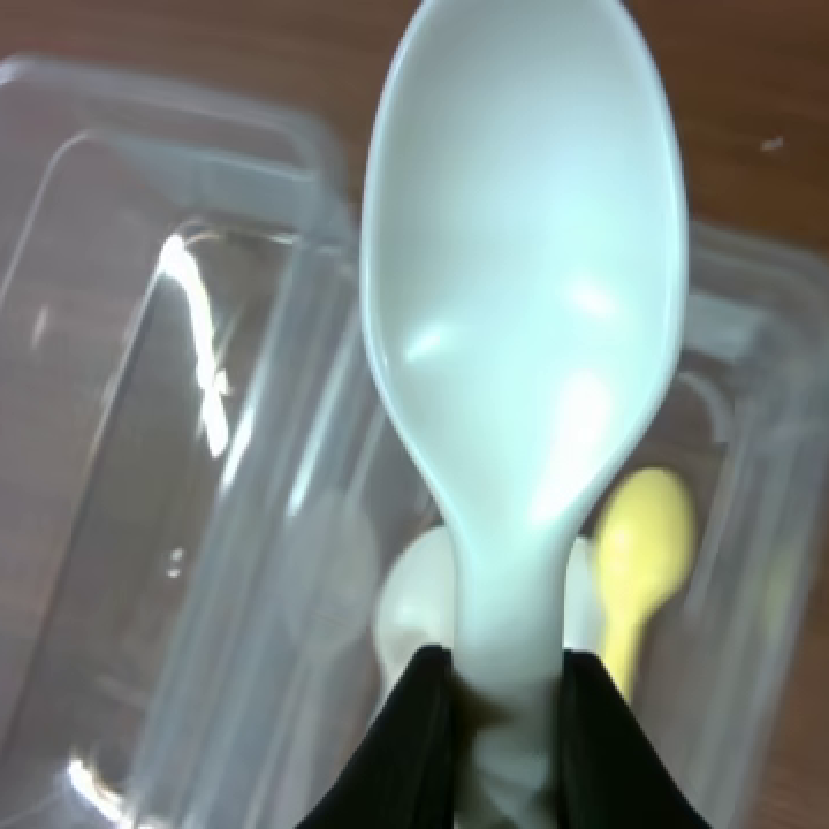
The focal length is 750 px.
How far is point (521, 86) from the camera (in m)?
0.110
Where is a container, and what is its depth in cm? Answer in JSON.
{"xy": [123, 461], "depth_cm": 32.0}
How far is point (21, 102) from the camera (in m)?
0.239
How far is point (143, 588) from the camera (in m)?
0.310
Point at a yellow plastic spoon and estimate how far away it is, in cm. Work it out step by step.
Location: (643, 528)
Endpoints: (597, 583), (680, 583)
Size in pixels = 680 - 597 = 83 px
Real size ≈ 3.0 cm
Distance = focal length · real size / size in pixels = 750 · 3.0 / 83 = 27.1 cm
